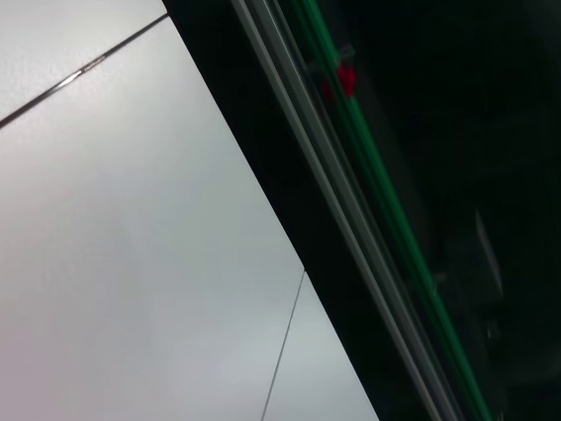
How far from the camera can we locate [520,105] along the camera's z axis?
267.5 cm

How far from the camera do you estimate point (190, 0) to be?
2123 mm

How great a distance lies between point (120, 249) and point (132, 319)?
0.204 feet

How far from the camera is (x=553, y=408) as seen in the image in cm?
336.7

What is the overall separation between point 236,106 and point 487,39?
1.122m

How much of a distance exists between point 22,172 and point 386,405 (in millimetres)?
2854

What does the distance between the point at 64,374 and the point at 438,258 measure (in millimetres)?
2872

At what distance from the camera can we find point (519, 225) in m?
2.941

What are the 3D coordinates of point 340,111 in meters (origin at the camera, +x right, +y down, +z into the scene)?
(0.241, -0.396, 2.423)

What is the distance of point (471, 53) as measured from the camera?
8.644 ft

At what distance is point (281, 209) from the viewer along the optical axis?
256.5 centimetres

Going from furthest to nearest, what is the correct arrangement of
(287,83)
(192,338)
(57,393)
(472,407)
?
(472,407)
(287,83)
(192,338)
(57,393)

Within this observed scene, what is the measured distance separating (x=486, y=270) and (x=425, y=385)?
27.46 inches

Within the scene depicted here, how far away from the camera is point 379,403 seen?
304.3 cm

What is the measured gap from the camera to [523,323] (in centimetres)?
319.2

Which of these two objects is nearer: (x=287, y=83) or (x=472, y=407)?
(x=287, y=83)

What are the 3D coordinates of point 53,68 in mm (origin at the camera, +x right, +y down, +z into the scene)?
(-194, -121, 523)

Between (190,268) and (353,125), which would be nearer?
(190,268)

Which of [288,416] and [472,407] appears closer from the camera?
[288,416]

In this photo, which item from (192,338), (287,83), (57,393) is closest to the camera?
(57,393)

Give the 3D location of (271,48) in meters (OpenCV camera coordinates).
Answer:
(-0.030, -0.538, 2.015)

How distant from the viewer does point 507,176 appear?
284.7 cm

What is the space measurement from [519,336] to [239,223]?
2.884m
